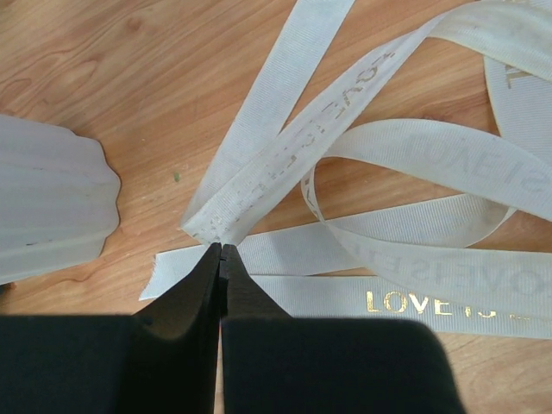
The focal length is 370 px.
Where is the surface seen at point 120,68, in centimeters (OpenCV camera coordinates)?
(-8.7, -7.8, 19.9)

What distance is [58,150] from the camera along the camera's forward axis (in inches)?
6.72

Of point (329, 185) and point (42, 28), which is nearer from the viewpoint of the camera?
point (329, 185)

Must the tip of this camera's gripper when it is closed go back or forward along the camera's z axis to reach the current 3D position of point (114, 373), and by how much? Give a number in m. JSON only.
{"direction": "back", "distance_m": 0.118}

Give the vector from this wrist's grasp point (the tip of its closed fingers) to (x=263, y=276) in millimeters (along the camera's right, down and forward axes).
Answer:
(14, 15, 34)

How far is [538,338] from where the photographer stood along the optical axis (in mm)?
156

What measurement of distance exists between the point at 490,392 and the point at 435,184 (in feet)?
0.289

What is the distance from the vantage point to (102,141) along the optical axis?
0.204 metres

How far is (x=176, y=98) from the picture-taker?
191 millimetres

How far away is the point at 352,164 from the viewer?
0.558ft

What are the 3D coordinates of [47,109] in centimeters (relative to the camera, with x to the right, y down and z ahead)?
(-14.0, -6.0, 21.2)

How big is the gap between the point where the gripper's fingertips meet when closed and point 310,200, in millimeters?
46

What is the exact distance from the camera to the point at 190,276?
0.344ft

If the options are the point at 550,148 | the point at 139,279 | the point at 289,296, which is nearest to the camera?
the point at 550,148

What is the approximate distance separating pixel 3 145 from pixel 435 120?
181 millimetres

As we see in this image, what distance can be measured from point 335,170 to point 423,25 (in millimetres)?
70

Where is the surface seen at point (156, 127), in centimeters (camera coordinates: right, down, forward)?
(-6.5, -4.3, 19.5)

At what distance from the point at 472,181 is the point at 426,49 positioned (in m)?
0.062

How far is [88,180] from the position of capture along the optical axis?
17.7 cm

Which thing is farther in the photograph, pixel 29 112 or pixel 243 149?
pixel 29 112

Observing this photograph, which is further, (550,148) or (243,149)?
(243,149)

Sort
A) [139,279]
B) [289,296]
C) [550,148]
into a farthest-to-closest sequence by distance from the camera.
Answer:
[139,279] > [289,296] > [550,148]

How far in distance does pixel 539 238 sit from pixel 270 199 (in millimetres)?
105

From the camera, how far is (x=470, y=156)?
0.464 ft

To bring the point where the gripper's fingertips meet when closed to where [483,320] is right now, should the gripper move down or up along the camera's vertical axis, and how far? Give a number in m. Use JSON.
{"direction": "down", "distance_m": 0.028}

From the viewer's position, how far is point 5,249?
0.137m

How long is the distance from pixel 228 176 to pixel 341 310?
0.273ft
